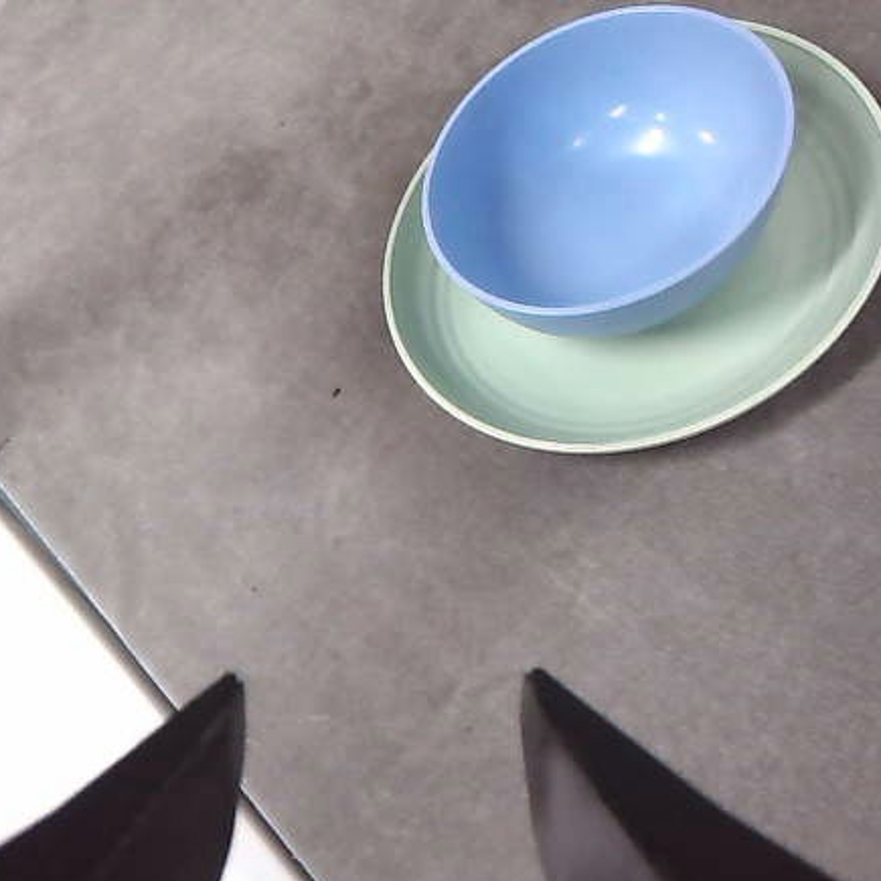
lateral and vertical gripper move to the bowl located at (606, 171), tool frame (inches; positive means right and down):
[+3.8, -2.2]
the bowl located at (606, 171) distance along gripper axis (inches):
12.2
